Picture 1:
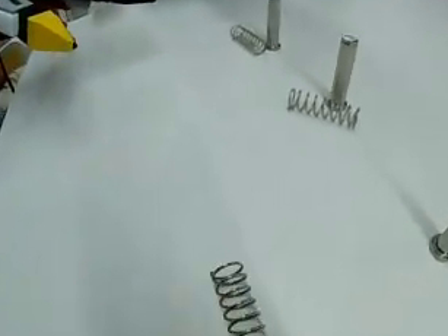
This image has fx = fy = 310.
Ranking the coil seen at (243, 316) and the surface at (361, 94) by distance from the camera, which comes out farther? the surface at (361, 94)
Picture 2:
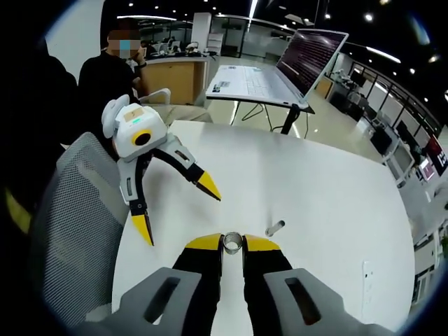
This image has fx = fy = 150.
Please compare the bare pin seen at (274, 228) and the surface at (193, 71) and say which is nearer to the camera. the bare pin seen at (274, 228)
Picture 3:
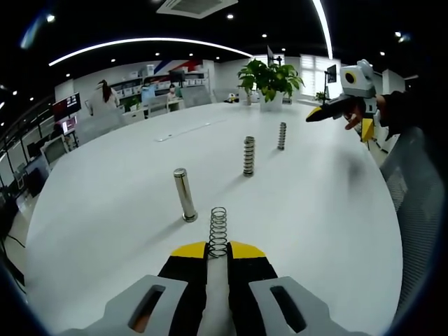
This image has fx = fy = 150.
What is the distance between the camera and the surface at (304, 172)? 8.6 inches
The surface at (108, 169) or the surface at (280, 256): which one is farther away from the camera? the surface at (108, 169)
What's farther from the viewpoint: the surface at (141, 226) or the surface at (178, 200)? the surface at (178, 200)
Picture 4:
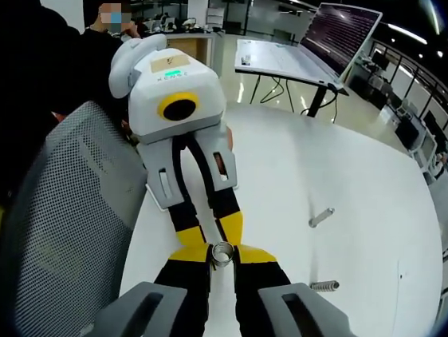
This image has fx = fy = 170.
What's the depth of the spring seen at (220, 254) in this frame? 4.7 inches
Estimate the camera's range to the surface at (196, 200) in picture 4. 10.2 inches
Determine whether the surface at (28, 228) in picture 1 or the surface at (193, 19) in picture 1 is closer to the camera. the surface at (28, 228) in picture 1
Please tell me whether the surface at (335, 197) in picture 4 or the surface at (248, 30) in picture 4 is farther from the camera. the surface at (248, 30) in picture 4
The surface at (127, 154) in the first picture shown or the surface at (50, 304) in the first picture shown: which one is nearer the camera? the surface at (50, 304) in the first picture shown
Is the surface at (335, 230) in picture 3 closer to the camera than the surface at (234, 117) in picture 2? yes
